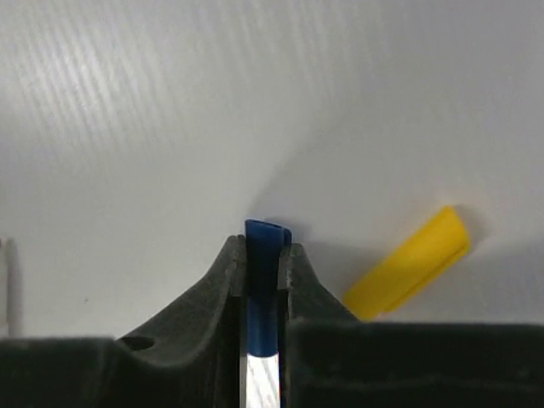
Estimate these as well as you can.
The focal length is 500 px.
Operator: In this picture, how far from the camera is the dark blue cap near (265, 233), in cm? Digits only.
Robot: 14.7
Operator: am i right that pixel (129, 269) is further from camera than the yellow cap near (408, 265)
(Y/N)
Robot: Y
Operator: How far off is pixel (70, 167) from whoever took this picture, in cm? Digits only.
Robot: 16.6
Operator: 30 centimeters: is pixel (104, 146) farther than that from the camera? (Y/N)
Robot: N
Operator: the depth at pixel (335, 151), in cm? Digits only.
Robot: 14.5
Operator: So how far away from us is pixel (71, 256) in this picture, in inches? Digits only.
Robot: 6.8
